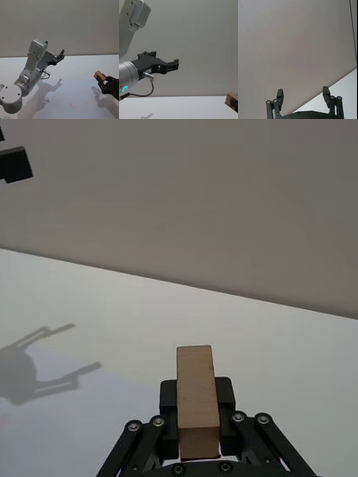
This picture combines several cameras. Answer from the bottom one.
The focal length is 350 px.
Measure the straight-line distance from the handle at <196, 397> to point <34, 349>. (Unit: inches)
approx. 11.7 in
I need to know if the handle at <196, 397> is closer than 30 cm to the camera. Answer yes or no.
yes
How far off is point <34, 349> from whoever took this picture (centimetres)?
approx. 39.5 cm
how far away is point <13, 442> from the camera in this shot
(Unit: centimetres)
approx. 29.7 cm
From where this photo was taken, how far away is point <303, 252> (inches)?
approx. 15.8 in
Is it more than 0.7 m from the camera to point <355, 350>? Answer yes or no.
no
